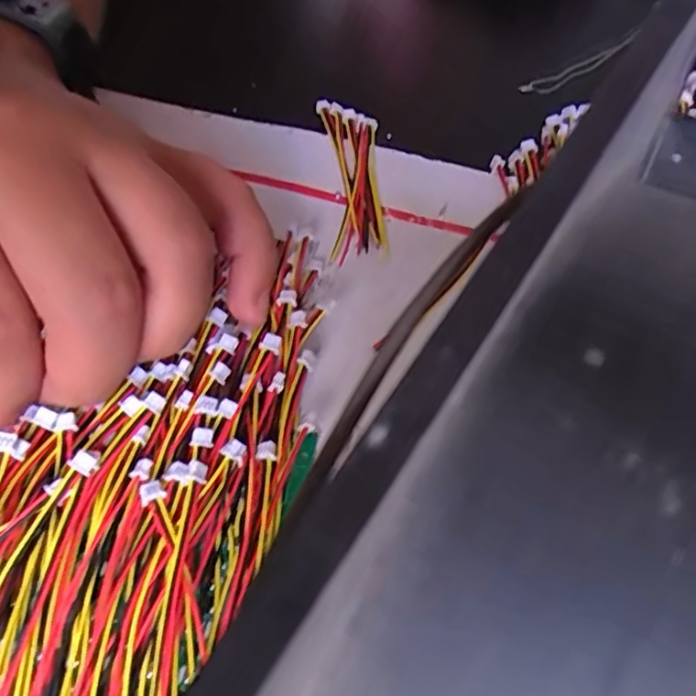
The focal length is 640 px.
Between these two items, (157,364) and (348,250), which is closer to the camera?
(157,364)

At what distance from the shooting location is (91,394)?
16.1cm

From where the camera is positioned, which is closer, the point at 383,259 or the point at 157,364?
the point at 157,364

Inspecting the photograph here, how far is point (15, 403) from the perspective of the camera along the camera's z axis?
0.15 m

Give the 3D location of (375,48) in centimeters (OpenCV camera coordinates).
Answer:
(2.3, -24.3, 52.1)

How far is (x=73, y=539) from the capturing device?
6.01 inches

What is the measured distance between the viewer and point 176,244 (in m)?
0.16

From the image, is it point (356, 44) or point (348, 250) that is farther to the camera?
point (356, 44)

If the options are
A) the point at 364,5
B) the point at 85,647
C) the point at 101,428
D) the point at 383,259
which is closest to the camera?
the point at 85,647

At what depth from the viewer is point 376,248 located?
0.21 metres

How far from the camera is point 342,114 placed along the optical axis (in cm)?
24.8

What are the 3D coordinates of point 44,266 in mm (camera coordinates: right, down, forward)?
(-66, -18, 140)

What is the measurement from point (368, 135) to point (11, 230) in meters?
0.14

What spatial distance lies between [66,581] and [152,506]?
0.03 m

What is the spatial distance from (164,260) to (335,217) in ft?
0.26

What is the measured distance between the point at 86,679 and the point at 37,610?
0.068 feet

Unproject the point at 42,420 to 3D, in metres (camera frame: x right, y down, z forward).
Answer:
(-0.076, 0.018, 0.159)

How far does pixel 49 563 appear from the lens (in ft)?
0.49

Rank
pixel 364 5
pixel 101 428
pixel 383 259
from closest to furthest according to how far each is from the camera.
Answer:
pixel 101 428 → pixel 383 259 → pixel 364 5

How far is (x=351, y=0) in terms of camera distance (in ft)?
1.64

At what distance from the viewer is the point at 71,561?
15.1cm
